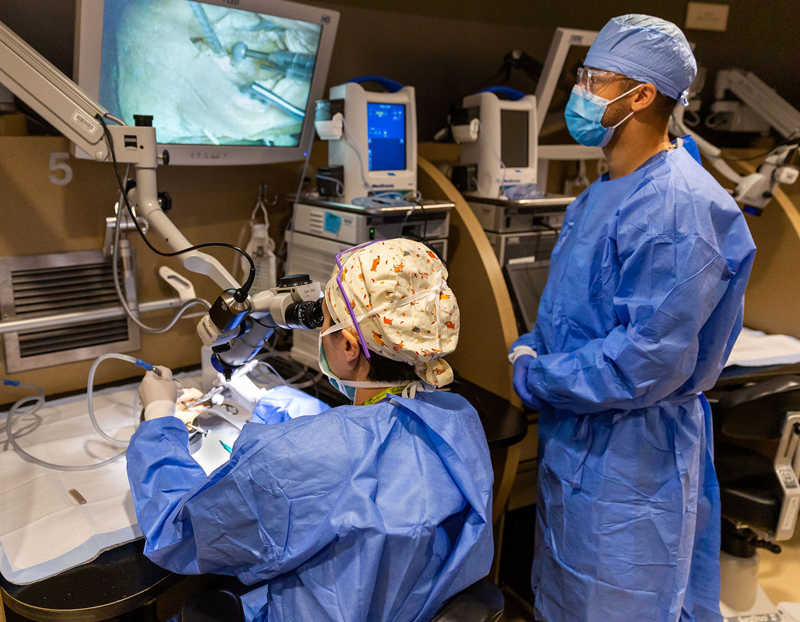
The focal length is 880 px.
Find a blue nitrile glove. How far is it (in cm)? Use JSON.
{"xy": [523, 381], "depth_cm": 200.1}
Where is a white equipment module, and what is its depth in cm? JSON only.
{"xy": [500, 142], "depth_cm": 244.0}
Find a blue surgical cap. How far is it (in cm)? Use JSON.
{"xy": [645, 53], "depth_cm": 180.0}
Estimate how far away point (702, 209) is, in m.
1.718
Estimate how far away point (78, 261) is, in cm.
203.6
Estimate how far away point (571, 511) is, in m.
1.879
